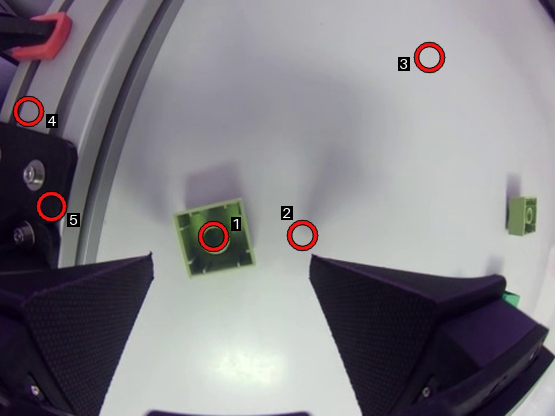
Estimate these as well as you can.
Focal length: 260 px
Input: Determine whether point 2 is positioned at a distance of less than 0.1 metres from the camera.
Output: no
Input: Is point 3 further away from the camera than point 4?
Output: yes
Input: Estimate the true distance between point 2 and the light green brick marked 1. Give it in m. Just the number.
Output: 0.050
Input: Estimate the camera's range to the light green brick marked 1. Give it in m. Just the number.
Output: 0.119
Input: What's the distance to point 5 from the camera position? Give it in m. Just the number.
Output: 0.083
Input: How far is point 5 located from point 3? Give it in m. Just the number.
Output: 0.254
